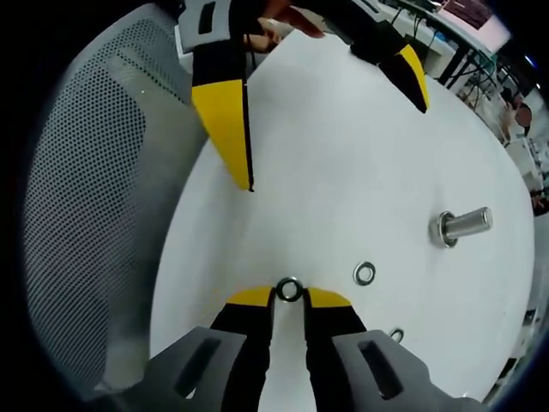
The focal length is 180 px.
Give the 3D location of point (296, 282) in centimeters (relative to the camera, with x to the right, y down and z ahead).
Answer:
(1.1, 5.2, 12.2)

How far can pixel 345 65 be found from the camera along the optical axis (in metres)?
0.192

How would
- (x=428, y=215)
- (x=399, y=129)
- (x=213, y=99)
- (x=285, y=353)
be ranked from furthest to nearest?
1. (x=399, y=129)
2. (x=428, y=215)
3. (x=285, y=353)
4. (x=213, y=99)

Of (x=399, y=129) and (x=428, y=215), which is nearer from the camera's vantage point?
(x=428, y=215)

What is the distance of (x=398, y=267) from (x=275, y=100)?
0.646 feet

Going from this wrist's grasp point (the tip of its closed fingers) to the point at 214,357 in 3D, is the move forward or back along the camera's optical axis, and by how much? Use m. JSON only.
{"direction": "back", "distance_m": 0.079}

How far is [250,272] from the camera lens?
0.406 ft

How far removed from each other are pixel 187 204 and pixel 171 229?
0.026 meters

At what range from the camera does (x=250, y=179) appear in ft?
0.251

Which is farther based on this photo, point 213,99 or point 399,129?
point 399,129

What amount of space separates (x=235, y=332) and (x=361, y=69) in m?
0.324

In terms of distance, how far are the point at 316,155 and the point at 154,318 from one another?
0.670ft

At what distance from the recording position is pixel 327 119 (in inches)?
6.28

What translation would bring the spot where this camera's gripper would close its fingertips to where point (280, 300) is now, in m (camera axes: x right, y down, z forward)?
(-0.004, 0.003, -0.007)

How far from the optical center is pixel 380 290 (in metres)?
0.119

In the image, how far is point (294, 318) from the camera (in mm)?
115

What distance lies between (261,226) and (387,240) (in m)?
0.103

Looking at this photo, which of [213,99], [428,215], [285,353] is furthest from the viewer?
[428,215]

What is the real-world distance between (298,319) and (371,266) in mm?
69

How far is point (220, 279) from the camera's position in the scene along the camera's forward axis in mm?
122

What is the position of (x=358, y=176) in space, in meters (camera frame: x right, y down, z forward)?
(0.065, -0.028, 0.144)

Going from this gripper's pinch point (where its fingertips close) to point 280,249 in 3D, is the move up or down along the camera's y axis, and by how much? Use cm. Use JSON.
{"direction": "up", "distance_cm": 3.3}

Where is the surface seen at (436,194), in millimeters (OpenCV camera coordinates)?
(165, -16, 142)

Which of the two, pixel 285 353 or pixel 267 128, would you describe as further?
pixel 267 128

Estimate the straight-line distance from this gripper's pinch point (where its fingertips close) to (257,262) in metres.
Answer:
0.032

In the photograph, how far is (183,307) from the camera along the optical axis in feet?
0.375

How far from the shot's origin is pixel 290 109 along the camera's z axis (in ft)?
0.533
